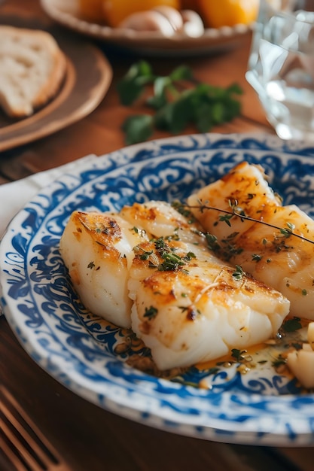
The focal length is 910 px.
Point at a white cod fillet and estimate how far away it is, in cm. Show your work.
Position in the image: (166, 285)
Endpoints: (65, 229), (268, 337)
Size in the image = √((268 − 65)² + (337 − 229)²) = 230 px
Actual size ≈ 13.0 cm
Distance from the camera = focal length × actual size / size in the image = 910 × 13.0 / 230 = 51.4 cm
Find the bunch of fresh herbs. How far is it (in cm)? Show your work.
Position in the image: (175, 102)
Endpoints: (120, 99), (239, 105)
Size in the image = √((239 − 120)² + (105 − 99)²) = 119 px
Actual size ≈ 10.1 cm
Distance from the camera = focal length × actual size / size in the image = 910 × 10.1 / 119 = 77.2 cm
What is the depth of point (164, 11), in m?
0.848
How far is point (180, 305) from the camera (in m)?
0.491
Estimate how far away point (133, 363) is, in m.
0.494
